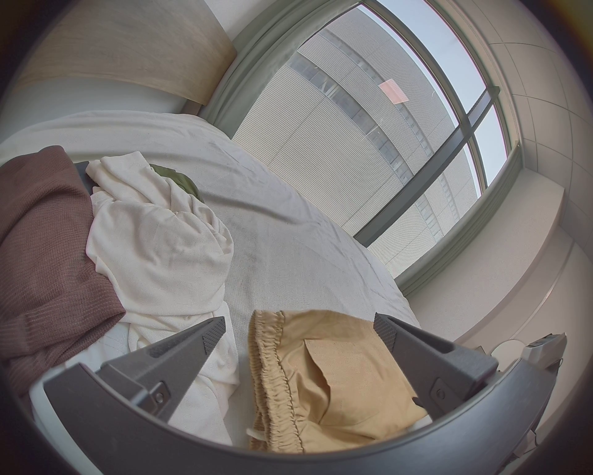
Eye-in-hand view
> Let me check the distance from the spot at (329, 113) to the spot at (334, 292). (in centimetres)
I get 115.1 cm.
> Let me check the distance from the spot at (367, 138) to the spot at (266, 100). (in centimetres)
I get 78.4 cm.
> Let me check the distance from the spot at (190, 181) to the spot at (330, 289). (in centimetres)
I get 39.5 cm.
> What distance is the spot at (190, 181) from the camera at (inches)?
Somewhere near 9.3 in.
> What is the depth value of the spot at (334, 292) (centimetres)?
Approximately 40.2 cm.
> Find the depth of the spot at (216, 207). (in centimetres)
Maybe 31.4 cm.
